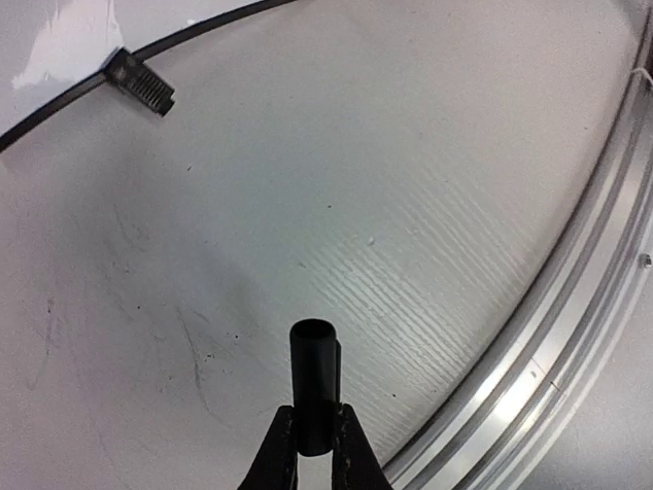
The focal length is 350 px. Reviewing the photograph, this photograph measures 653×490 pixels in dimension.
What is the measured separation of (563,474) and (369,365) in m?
0.19

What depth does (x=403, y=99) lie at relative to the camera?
17.3 centimetres

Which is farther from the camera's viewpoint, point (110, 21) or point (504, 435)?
point (504, 435)

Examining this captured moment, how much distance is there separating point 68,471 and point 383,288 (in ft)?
0.71

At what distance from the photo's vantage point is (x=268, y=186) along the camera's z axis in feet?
0.53

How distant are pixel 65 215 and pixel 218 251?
8.6cm

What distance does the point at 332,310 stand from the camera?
0.17m

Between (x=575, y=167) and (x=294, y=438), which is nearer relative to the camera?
(x=294, y=438)

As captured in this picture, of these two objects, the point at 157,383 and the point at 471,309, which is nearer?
the point at 157,383

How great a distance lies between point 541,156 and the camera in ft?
0.62

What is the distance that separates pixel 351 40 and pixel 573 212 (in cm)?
17.6

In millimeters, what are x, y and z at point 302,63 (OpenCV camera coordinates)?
(-12, -94, 165)

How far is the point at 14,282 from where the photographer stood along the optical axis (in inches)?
5.44

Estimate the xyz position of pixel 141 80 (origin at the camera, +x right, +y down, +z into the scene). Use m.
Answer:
(-0.076, -0.068, 0.120)

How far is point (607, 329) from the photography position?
18.2 centimetres

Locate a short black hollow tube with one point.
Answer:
(314, 379)

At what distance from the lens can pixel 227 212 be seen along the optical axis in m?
0.16

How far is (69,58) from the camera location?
0.10 meters

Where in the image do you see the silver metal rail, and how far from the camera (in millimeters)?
(554,338), 176 millimeters
